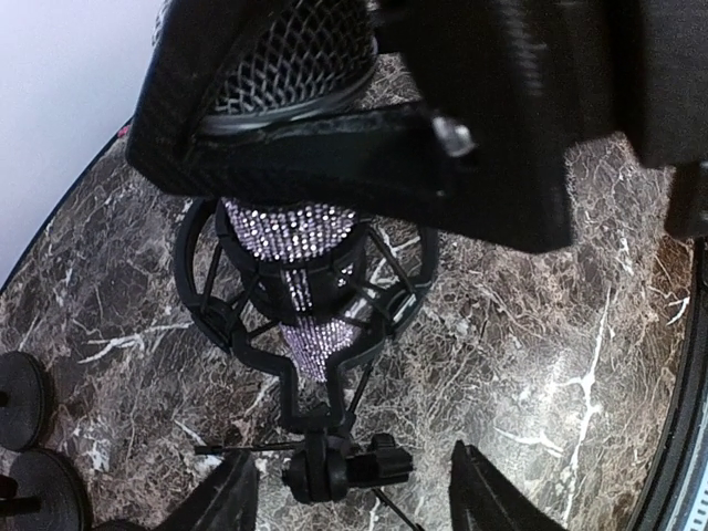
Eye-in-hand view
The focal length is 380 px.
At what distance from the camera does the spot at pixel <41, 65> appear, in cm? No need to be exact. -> 28 centimetres
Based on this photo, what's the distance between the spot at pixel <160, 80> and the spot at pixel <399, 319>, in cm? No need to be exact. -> 10 centimetres
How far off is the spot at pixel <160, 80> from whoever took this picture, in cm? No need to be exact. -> 5 centimetres
